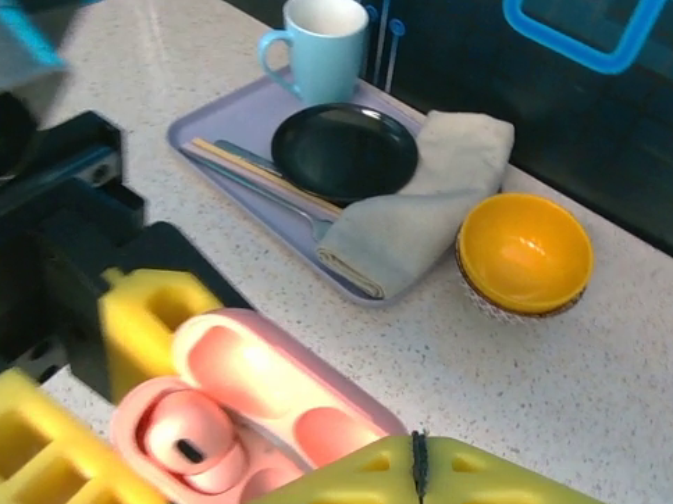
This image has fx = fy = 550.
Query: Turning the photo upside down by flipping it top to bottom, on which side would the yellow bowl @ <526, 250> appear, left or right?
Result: right
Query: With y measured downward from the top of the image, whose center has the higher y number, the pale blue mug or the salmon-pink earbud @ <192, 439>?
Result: the salmon-pink earbud
